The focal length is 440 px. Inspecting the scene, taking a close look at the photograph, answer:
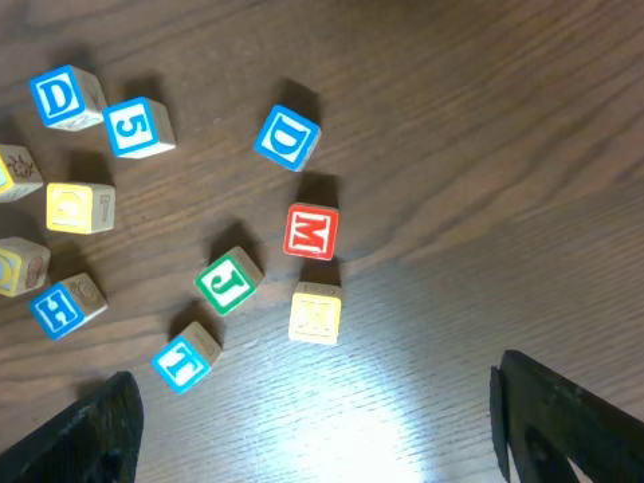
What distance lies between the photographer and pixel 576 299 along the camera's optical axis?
0.965 ft

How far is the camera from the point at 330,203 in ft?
0.960

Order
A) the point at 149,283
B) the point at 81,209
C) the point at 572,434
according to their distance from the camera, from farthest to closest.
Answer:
the point at 149,283
the point at 81,209
the point at 572,434

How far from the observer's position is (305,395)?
31.3cm

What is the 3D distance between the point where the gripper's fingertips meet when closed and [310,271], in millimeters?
205

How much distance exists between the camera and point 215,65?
0.284 meters

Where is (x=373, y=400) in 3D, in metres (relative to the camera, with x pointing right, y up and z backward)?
(0.036, -0.113, -0.310)

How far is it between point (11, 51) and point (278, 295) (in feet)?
0.817

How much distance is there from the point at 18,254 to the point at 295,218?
7.34 inches

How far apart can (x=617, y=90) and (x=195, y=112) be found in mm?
269

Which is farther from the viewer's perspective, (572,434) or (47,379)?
(47,379)

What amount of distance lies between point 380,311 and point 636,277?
0.551ft

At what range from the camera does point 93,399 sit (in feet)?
0.255

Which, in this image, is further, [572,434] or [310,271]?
[310,271]

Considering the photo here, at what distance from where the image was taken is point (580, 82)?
0.903ft

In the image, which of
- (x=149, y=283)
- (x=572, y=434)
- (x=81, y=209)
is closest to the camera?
(x=572, y=434)

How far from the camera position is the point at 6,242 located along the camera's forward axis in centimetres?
29.0

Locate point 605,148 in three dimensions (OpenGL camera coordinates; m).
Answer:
(0.179, 0.059, -0.280)

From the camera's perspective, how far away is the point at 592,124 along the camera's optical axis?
0.278 meters

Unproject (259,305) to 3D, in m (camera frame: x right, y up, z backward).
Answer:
(-0.044, -0.045, -0.305)

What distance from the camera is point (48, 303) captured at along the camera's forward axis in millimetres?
280

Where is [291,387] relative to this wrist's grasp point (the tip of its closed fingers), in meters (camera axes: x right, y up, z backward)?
(-0.018, -0.070, -0.217)

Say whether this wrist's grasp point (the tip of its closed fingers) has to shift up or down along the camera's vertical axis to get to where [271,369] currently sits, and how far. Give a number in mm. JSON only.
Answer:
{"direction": "down", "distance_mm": 57}

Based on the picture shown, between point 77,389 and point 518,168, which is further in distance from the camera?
point 77,389

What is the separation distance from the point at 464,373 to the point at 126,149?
0.878 feet

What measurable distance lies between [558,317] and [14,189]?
37.1 centimetres

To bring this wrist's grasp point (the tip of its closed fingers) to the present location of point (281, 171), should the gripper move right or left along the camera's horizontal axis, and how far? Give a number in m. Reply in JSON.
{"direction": "left", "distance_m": 0.024}
